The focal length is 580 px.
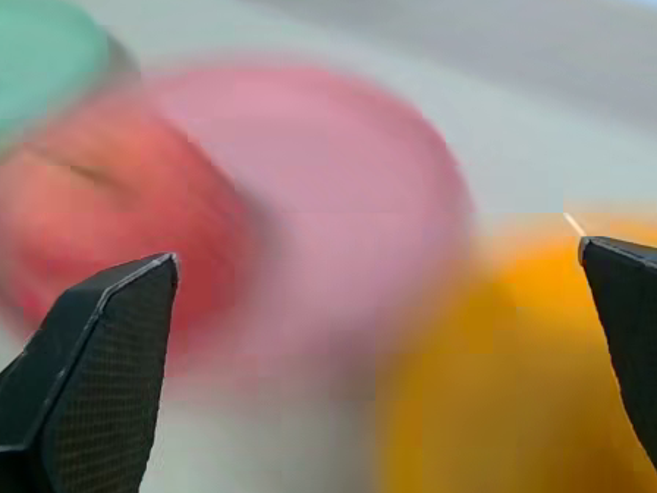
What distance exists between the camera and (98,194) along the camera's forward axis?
0.762 ft

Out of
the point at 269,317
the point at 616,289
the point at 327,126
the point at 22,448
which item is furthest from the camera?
the point at 327,126

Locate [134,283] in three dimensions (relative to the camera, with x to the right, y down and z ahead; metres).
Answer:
(-0.027, 0.005, 0.081)

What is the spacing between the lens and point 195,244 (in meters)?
0.223

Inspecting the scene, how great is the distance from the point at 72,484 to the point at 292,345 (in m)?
0.140

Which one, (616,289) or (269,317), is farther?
(269,317)

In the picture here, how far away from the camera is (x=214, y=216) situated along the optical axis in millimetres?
235

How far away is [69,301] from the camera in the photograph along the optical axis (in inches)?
2.92

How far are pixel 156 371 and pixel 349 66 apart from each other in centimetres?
29.4

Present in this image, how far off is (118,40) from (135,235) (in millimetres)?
211

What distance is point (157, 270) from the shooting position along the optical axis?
91 mm

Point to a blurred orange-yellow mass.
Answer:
(549, 458)

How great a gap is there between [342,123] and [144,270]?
21.7cm

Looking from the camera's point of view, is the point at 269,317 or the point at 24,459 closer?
the point at 24,459

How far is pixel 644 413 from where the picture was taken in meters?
0.084

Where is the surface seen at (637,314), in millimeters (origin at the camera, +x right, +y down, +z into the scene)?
(46, 10, 86)

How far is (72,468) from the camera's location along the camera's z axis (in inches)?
2.44

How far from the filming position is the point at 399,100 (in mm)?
319
